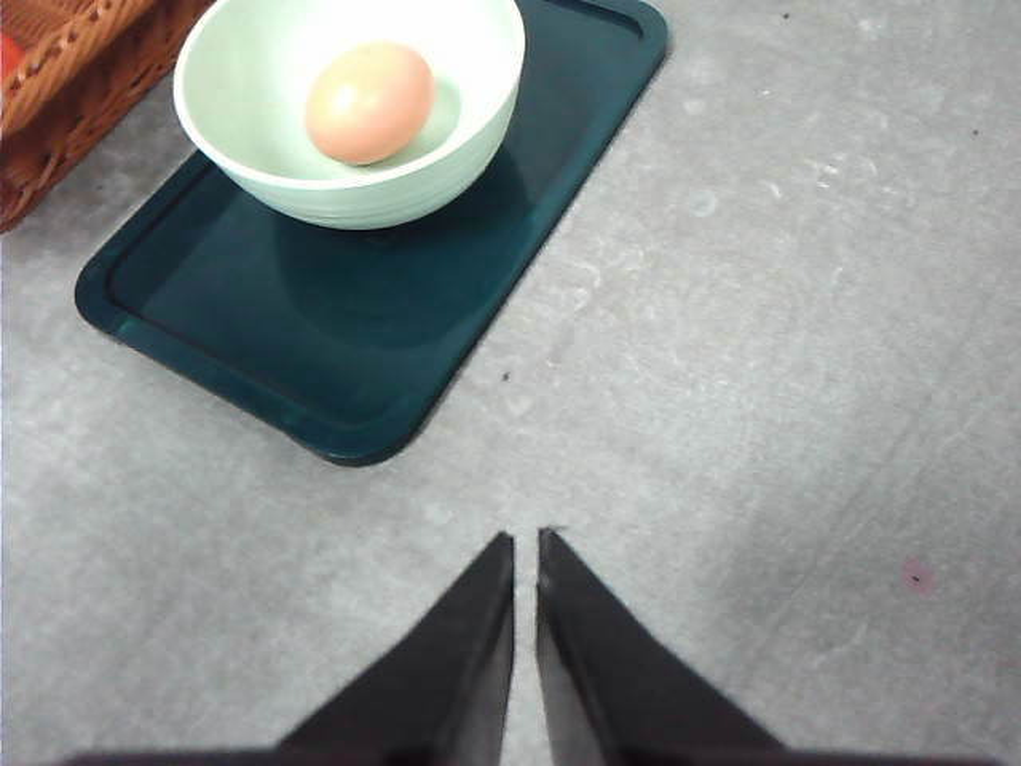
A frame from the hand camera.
what's the real distance the green bowl seen at (x=252, y=55) to the tray seen at (x=335, y=334)
Use inches. Roughly is fine. Number only. 5
The egg seen at (x=370, y=99) — how wide is it in reality (inches)? Roughly is fine. Number only. 2
Please estimate how far the egg seen at (x=370, y=99) lies from the basket seen at (x=98, y=55). Use inches. Roughly is fine. Number only. 5
